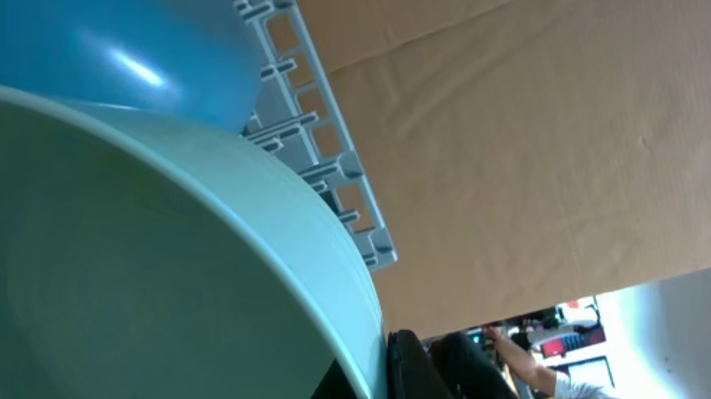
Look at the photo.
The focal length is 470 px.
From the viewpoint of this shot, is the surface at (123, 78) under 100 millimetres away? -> nope
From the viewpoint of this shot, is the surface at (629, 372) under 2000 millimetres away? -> nope
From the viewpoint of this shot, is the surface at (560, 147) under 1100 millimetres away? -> yep
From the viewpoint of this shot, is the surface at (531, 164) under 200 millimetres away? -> nope
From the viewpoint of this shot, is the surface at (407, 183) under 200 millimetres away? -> nope
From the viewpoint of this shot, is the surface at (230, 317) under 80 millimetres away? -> nope
